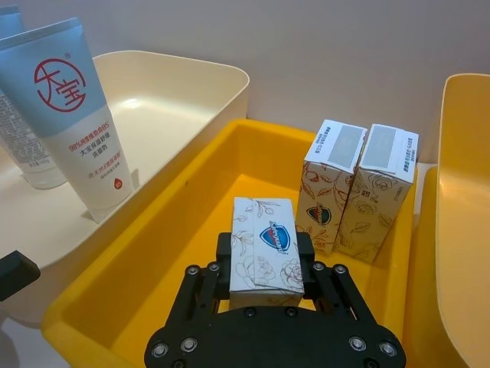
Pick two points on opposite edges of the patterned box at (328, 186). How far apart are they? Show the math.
Actual size ≈ 3.3 cm
Edges: (302, 179), (347, 192)
Size in the image = √((347 − 302)² + (192 − 179)²) = 47 px
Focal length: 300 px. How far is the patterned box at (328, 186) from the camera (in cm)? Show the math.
Depth = focal length × actual size / size in the image = 300 × 3.3 / 47 = 21.1 cm
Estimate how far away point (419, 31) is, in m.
0.295
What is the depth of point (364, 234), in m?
0.238
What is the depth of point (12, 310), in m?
0.204
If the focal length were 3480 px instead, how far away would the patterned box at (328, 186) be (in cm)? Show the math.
Depth = focal length × actual size / size in the image = 3480 × 3.3 / 47 = 244.3 cm
